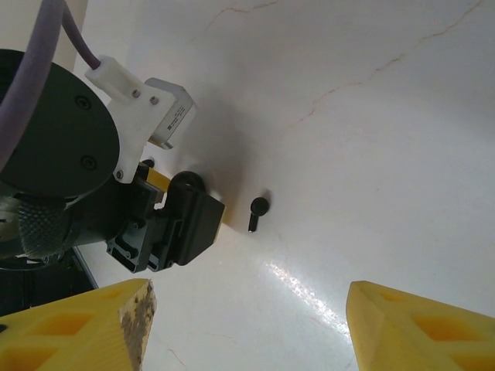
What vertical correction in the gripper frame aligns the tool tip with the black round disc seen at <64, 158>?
0.027 meters up
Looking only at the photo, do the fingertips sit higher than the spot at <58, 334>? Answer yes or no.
yes
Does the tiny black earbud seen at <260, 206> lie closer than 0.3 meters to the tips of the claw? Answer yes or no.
yes
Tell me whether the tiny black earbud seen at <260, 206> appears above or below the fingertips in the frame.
above
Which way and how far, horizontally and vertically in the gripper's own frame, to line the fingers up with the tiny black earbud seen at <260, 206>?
0.009 meters to the right, 0.051 meters down
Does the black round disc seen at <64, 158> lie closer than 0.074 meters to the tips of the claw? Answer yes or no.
no
